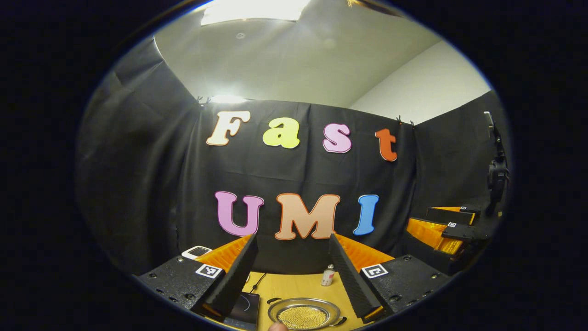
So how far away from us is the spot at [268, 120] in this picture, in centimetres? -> 89.8 cm
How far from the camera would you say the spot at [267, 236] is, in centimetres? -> 71.5 cm
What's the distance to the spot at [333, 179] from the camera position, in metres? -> 0.789 m
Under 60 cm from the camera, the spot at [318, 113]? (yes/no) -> no
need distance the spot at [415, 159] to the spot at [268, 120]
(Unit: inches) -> 42.8 in
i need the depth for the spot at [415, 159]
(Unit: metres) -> 0.805 m
